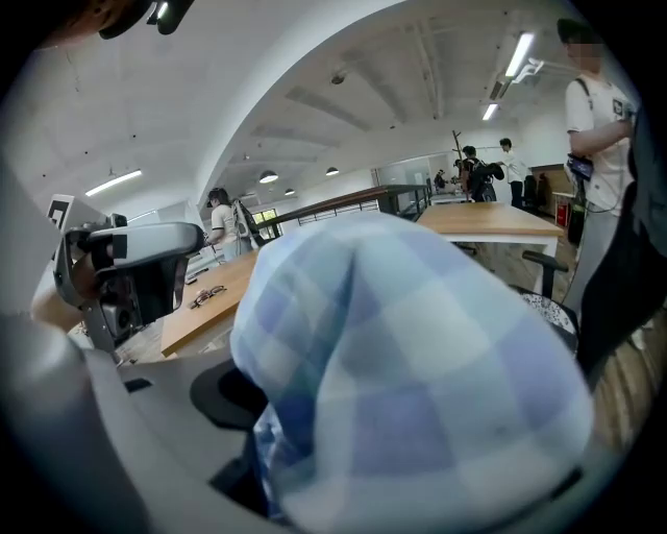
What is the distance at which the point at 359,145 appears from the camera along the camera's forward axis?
6.415m

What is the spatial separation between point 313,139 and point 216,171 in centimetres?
467.1

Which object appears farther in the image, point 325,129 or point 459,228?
point 325,129

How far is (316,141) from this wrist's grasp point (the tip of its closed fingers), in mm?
7679

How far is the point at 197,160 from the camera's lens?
2950mm

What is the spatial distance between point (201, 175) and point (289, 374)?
510.1 cm

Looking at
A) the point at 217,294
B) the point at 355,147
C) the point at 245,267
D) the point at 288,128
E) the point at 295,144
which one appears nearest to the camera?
the point at 217,294

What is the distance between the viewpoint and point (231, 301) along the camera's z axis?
1.751ft

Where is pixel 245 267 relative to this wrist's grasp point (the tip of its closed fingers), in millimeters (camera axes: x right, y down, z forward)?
(-575, -49, 922)

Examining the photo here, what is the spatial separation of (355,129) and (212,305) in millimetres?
7937

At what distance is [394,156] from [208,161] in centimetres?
712.4

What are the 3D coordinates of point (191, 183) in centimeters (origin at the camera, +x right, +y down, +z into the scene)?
(-452.0, -276.3, 382.3)

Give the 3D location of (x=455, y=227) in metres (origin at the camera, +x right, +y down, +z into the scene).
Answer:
(0.690, -0.212, 0.705)

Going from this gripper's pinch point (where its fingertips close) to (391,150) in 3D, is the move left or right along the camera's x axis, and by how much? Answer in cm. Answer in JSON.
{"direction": "right", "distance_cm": 285.3}

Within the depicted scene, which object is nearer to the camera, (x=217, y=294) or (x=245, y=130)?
(x=217, y=294)

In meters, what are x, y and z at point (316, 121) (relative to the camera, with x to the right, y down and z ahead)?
(-0.424, -5.022, 4.282)

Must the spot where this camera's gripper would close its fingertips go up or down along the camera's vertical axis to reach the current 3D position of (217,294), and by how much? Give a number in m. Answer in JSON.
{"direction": "down", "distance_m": 0.080}

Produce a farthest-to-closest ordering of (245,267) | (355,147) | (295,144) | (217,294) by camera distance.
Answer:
(355,147), (295,144), (245,267), (217,294)

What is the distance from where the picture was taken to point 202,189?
3.379m

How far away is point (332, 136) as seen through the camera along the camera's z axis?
564.8cm

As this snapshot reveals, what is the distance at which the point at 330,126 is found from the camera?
15.868 ft

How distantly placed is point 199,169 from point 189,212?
6.906 feet

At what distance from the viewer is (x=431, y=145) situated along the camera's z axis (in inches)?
194.16

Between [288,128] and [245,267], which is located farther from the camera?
[288,128]

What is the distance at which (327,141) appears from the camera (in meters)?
6.043

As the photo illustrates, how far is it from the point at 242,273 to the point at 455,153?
8.631 meters

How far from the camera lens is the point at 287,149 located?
548.2cm
